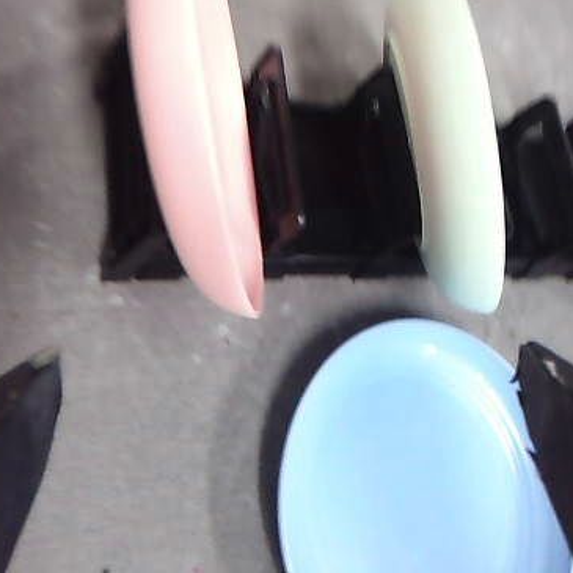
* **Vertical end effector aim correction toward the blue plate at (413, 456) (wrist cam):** Down
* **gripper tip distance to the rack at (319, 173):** 335 millimeters
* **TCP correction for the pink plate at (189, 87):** Left 37 millimeters, up 19 millimeters
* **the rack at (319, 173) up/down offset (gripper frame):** Down 74 millimeters
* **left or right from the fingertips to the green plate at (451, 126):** Right
